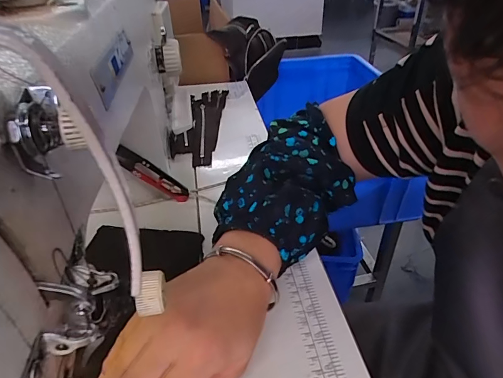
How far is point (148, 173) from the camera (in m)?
0.401
